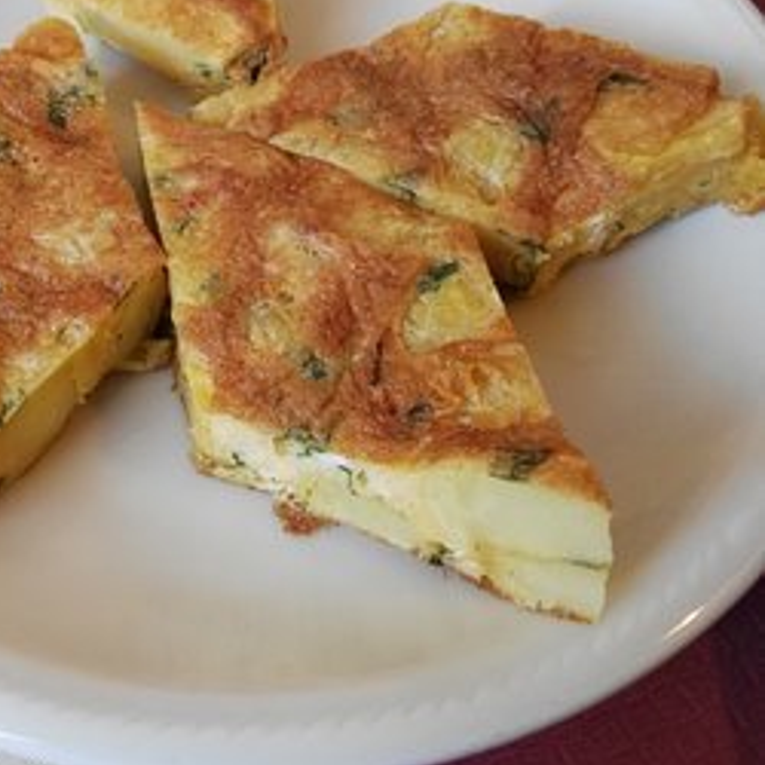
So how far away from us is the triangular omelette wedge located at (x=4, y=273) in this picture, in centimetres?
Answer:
35.2
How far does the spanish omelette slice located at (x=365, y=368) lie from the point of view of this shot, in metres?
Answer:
0.340
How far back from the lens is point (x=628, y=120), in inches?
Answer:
14.4
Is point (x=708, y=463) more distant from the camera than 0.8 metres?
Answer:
nope
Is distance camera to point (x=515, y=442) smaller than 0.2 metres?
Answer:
nope
